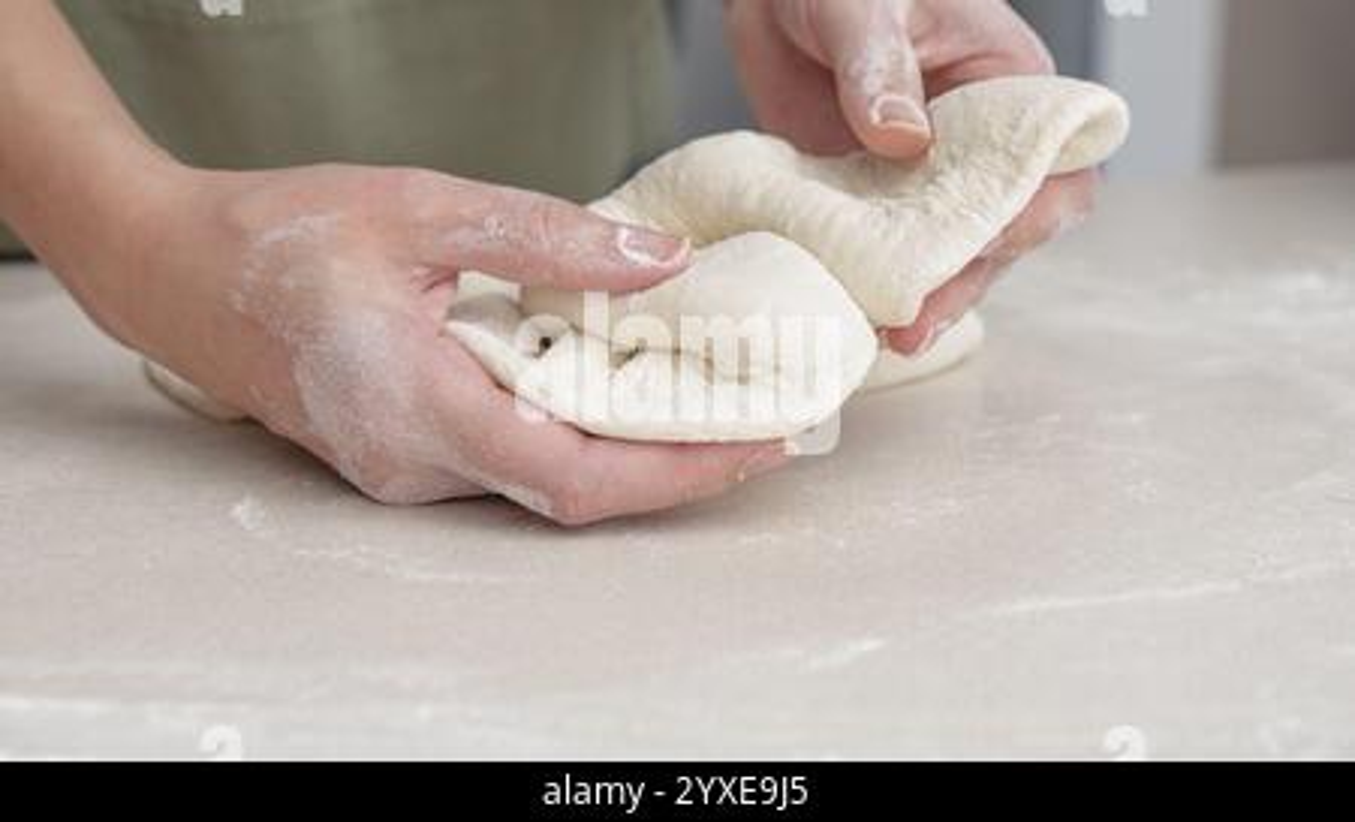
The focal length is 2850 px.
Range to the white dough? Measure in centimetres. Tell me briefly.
Somewhere near 66.8 centimetres.
